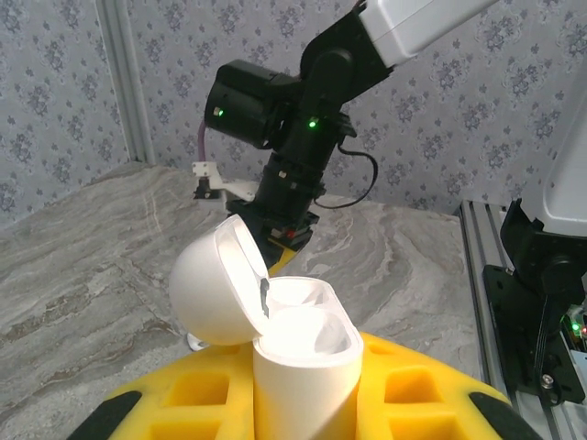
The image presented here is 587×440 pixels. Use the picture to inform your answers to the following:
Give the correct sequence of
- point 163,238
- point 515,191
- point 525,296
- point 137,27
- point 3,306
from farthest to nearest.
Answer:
point 137,27 → point 515,191 → point 163,238 → point 3,306 → point 525,296

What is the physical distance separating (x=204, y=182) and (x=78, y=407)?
24.3 centimetres

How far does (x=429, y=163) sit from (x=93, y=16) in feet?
2.336

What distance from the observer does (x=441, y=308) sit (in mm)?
453

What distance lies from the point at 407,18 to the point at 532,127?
46.3cm

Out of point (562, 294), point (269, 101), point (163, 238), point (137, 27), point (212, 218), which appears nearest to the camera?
point (269, 101)

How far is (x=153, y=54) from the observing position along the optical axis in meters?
0.746

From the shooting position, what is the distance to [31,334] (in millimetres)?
397

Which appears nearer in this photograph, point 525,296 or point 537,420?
point 537,420

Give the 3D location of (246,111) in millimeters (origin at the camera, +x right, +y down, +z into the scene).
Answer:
(-47, -100, 328)

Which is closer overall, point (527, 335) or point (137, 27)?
point (527, 335)

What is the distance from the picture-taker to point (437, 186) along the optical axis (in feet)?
2.324

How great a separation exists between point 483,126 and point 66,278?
27.53 inches

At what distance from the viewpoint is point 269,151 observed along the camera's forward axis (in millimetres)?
780

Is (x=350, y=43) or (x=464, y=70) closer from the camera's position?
(x=350, y=43)

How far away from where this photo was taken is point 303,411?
2.45 inches

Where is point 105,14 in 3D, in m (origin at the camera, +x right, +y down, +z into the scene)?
(-0.381, -0.407, 0.702)

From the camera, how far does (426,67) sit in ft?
2.008

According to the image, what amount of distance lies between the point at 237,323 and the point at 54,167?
2.490 feet

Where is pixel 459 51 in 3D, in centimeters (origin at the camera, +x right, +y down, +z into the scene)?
(26.7, -27.8, 58.7)

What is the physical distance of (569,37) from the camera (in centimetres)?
53.8

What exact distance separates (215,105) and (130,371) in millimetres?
277

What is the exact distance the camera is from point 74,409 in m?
0.327
